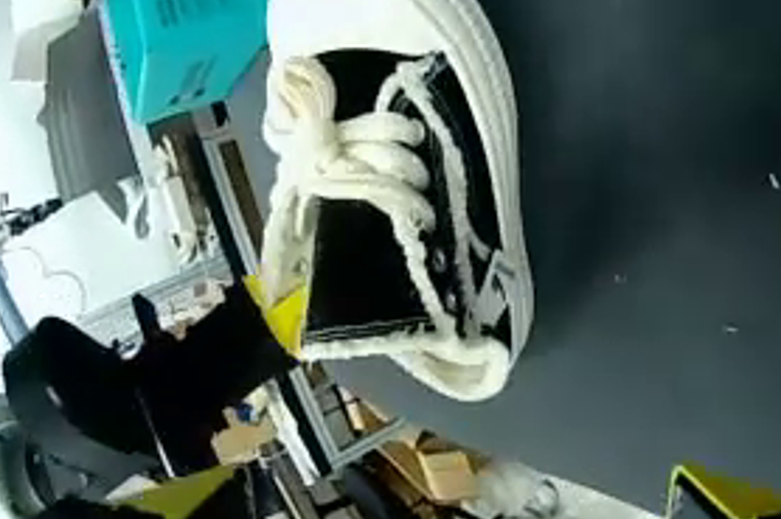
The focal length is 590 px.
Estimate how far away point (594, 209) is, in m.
0.299
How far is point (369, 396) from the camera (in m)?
0.749
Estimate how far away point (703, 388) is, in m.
0.276
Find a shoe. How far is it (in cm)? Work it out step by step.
Pixel: (391, 122)
Edge pixels: (279, 164), (515, 164)
Apparent size = 515 - 279 = 236 px
Real size ≈ 9.9 cm
Depth = focal length × real size / apparent size = 590 × 9.9 / 236 = 24.8 cm
